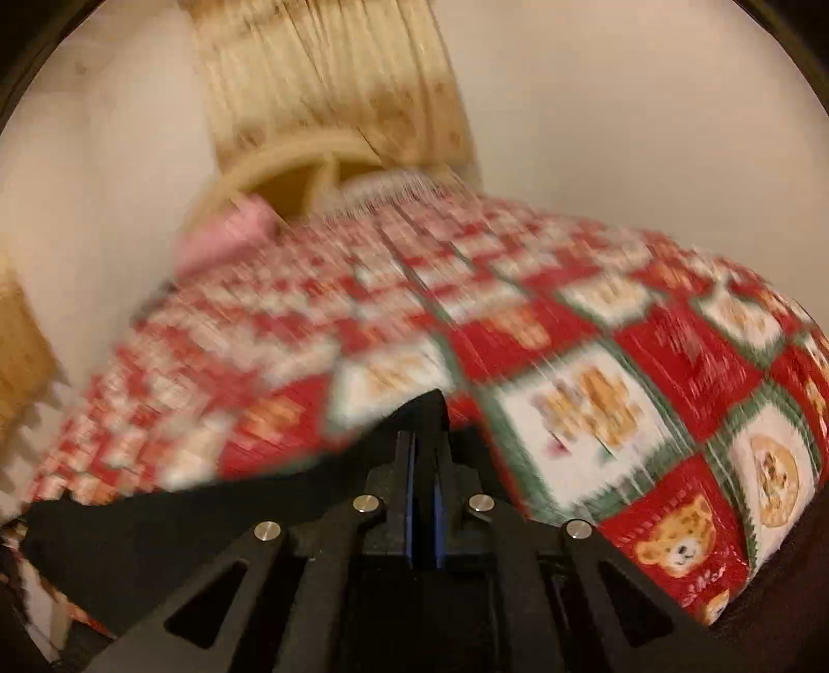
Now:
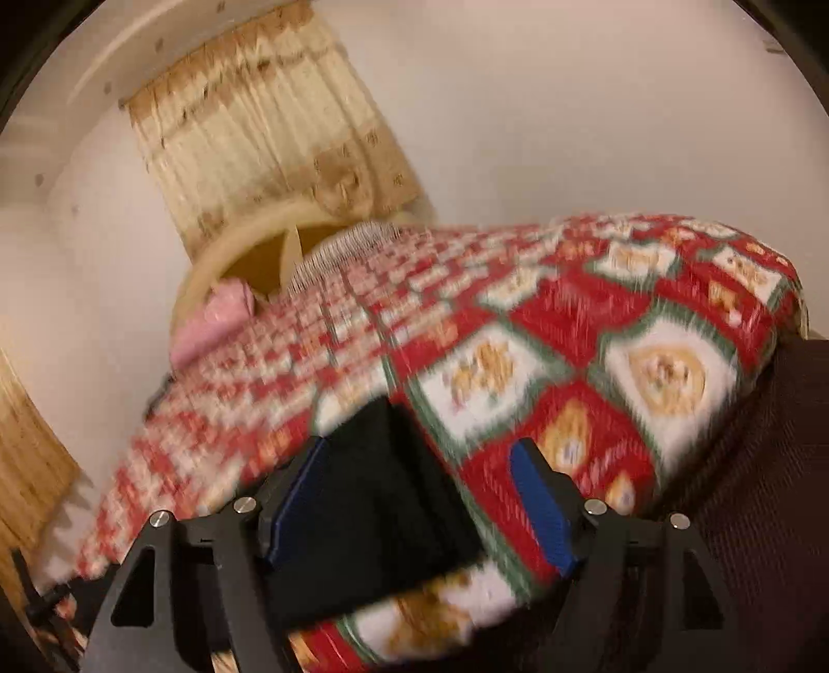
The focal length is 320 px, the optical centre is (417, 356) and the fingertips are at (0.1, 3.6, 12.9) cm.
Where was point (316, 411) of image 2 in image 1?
[337, 380]
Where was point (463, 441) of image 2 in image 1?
[565, 503]
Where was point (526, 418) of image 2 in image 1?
[644, 489]
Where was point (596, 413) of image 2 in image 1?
[717, 508]
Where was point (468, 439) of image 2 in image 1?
[572, 502]
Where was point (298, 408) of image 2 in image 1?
[311, 367]
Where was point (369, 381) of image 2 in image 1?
[415, 363]
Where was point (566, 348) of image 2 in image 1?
[688, 409]
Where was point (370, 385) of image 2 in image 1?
[417, 369]
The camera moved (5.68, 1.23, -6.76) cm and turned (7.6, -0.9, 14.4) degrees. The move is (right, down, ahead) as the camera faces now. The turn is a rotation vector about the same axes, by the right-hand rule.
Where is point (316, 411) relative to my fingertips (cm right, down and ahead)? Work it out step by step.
Same point in image 1: (337, 380)
Lens distortion: too large to triangulate
Estimated depth: about 32.0 cm
Right of the camera: about -10.7 cm
Down from the camera: about 5.8 cm
Offset = (right, down, depth) - fingertips = (-10.7, 5.8, 32.0) - (0.1, 3.6, 12.9) = (-10.8, 2.2, 19.1) cm
If I closed now, would that point be between the fingertips? no
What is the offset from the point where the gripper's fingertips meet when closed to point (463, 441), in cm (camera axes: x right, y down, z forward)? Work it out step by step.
Same point in image 1: (565, 503)
Lens distortion: too large to triangulate
Estimated depth: about 17.4 cm
Right of the camera: about 2.6 cm
Down from the camera: about 4.8 cm
Offset = (right, down, depth) - fingertips = (2.6, 4.8, 17.4) - (0.1, 3.6, 12.9) = (2.5, 1.2, 4.5) cm
If I closed now, would that point be between the fingertips? no
